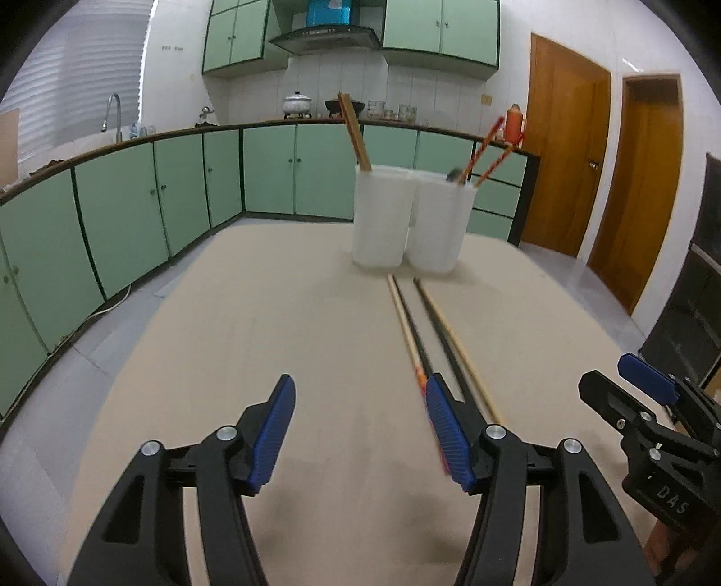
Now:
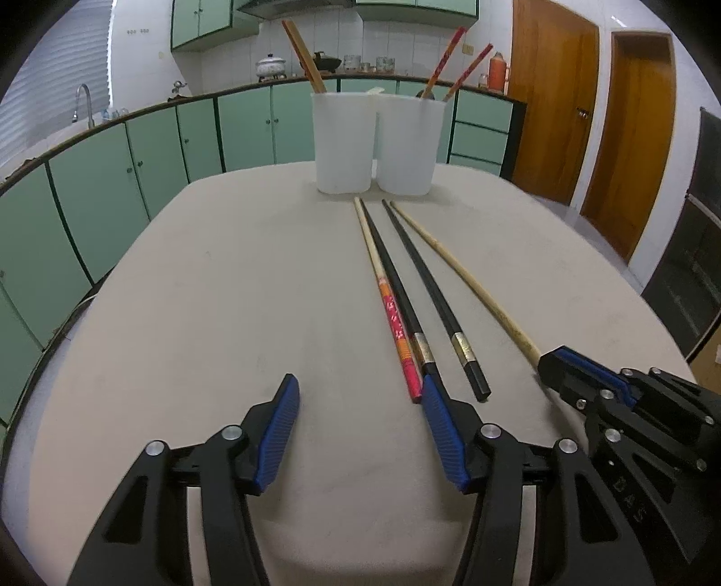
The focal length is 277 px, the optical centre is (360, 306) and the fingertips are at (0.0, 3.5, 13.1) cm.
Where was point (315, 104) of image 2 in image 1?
[359, 181]
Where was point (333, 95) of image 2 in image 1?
[378, 174]
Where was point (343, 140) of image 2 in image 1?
[382, 219]
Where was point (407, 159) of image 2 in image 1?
[437, 240]
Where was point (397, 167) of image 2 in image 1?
[428, 246]
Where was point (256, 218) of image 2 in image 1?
[297, 288]
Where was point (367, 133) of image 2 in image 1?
[405, 212]
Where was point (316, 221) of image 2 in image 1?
[355, 299]
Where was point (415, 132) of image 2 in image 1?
[447, 216]
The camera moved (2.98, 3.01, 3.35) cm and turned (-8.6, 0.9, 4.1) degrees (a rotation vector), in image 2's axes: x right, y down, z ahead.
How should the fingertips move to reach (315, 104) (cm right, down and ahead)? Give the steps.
Same point in image 1: (359, 181)
Lens distortion: too large to triangulate
Depth by eye ≈ 22.6 cm
Right of the camera ≈ -4.7 cm
Down from the camera ≈ -20.8 cm
Offset = (right, down, depth) - fingertips = (-4.7, -20.8, 22.6) - (0.0, 3.5, 13.1) = (-4.7, -24.3, 9.5) cm
Between the fingers? no
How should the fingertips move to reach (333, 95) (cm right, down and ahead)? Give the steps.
Same point in image 1: (378, 174)
Lens distortion: too large to triangulate
Depth by eye ≈ 21.4 cm
Right of the camera ≈ -2.7 cm
Down from the camera ≈ -20.9 cm
Offset = (right, down, depth) - fingertips = (-2.7, -20.9, 21.4) - (0.0, 3.5, 13.1) = (-2.7, -24.4, 8.3) cm
Between the fingers? no
